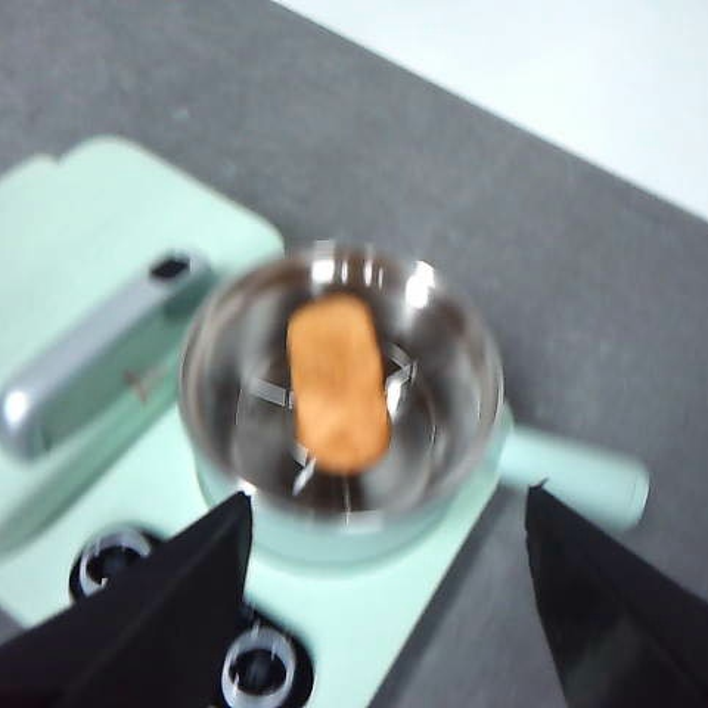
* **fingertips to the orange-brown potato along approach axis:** 200 millimetres
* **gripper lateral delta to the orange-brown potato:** left by 26 millimetres
